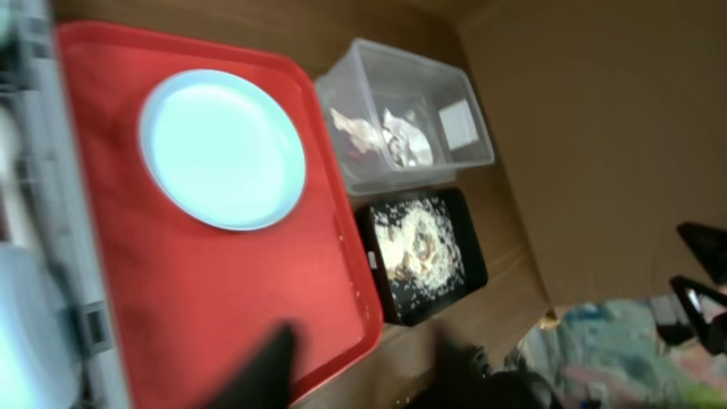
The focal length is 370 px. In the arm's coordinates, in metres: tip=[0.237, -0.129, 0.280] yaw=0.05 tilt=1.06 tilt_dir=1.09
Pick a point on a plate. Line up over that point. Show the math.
Plate: at (223, 155)
Where the gripper would land: (120, 349)
Gap right in the picture ~ 0.051 m
Gap up in the picture ~ 0.198 m
Picture right, in the arm's axes = (cos(yaw), sin(yaw)) = (cos(0.05), sin(0.05)) = (0.999, 0.050)
Picture up, in the arm's axes = (-sin(yaw), cos(yaw)) = (-0.050, 0.999)
Move = gap right * picture right + gap up * picture up = 0.051 * (0.999, 0.050) + 0.198 * (-0.050, 0.999) = (0.041, 0.200) m
Target = tip + move = (0.237, -0.129) + (0.041, 0.200) = (0.278, 0.071) m
Distance to move = sqrt(0.041**2 + 0.200**2) = 0.204 m
Lined up before moving (within 0.02 m)? 0.204 >= 0.02, so no
